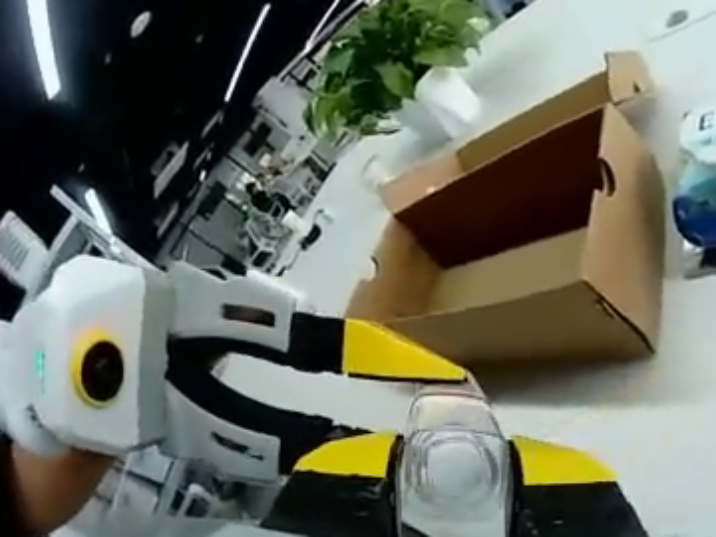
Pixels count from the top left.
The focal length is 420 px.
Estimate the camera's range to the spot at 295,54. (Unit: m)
5.542 m.
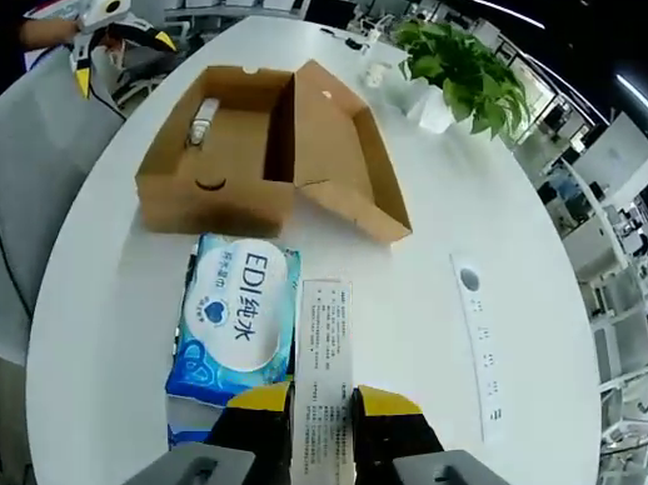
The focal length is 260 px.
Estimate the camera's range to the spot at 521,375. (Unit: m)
0.300 m.
